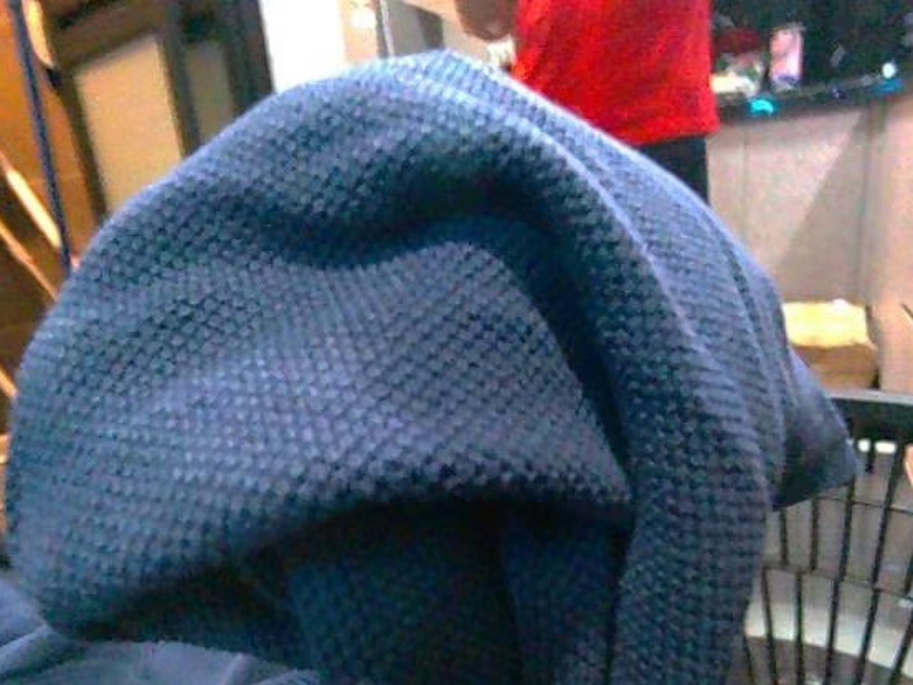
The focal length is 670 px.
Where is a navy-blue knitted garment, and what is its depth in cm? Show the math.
Position in the image: (415, 405)
Endpoints: (91, 250), (746, 601)
Size in the image = √((746 − 91)² + (601 − 250)²) = 743 px
True size ≈ 6.6 cm
Depth = focal length × true size ÷ size in the image = 670 × 6.6 ÷ 743 = 6.0 cm
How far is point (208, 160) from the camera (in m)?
0.062
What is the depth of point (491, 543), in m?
0.062
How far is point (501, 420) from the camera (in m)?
0.056
